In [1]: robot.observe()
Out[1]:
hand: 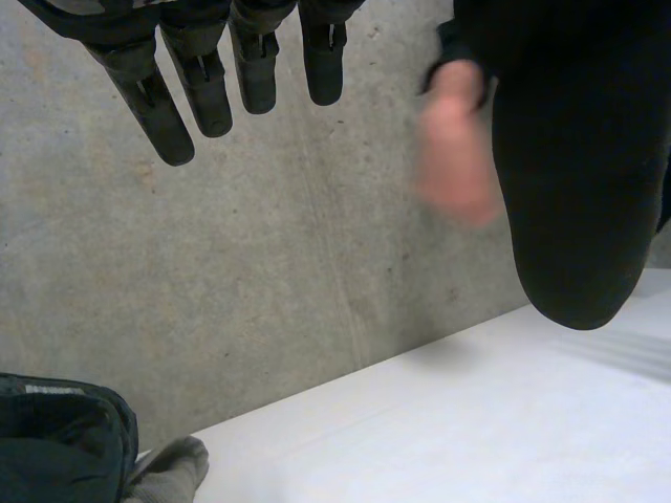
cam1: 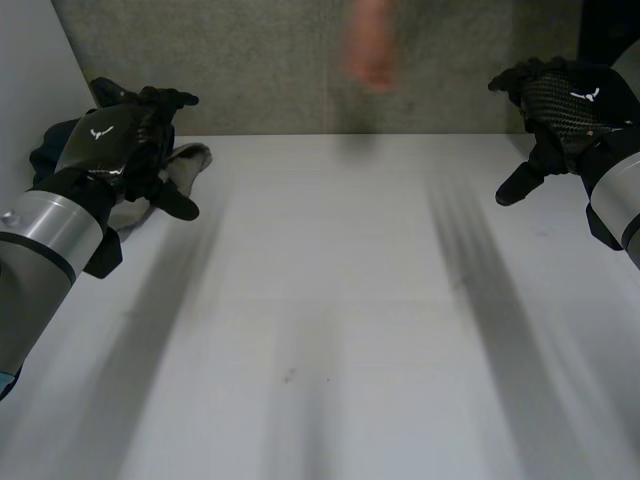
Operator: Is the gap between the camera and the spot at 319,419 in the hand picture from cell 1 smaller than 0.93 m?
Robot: yes
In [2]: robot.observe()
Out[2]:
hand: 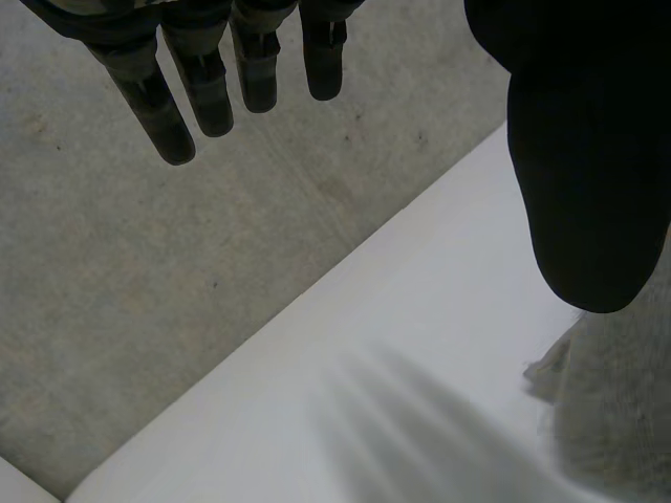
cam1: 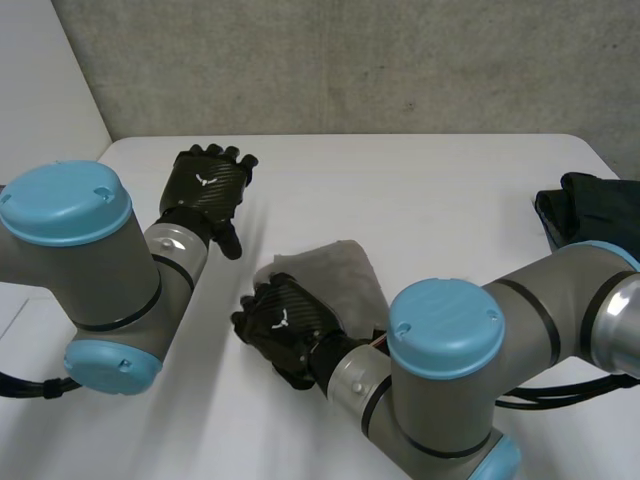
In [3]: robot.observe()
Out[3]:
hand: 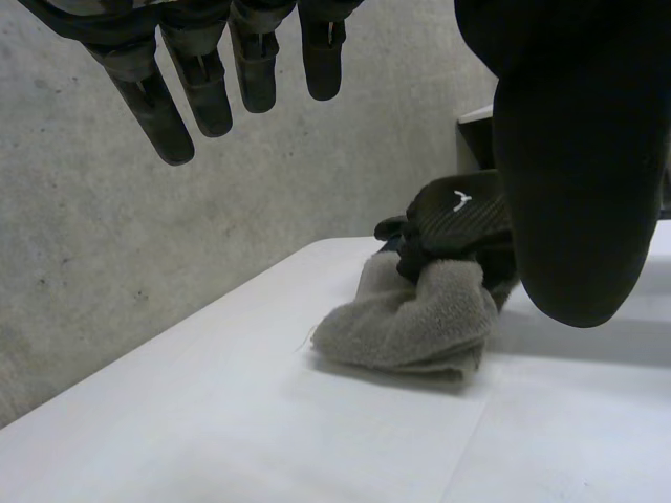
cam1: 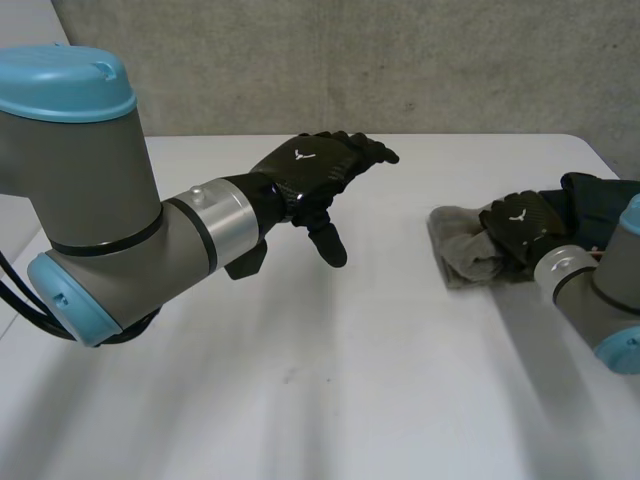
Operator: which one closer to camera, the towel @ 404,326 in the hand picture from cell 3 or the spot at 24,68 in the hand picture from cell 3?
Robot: towel @ 404,326 in the hand picture from cell 3
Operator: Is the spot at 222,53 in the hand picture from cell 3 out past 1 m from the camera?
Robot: no
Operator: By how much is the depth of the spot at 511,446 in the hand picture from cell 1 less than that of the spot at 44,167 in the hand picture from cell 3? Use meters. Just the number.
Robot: 0.16
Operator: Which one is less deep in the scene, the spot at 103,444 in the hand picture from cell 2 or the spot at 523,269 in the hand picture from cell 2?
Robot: spot at 523,269 in the hand picture from cell 2
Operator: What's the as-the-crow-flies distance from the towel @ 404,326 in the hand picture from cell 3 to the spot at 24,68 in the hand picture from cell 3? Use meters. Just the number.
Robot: 0.59
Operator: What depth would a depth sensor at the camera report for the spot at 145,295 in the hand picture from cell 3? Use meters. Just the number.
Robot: 0.67
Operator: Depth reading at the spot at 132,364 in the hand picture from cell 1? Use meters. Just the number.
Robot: 0.61
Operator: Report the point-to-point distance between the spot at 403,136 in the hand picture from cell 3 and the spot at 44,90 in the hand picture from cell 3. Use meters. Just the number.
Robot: 0.99
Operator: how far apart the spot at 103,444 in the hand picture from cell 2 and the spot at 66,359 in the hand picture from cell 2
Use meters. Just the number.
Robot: 0.14
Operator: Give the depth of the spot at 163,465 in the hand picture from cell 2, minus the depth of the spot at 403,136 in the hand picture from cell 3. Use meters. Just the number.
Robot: -0.86
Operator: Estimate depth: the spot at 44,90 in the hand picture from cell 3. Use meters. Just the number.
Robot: 0.56
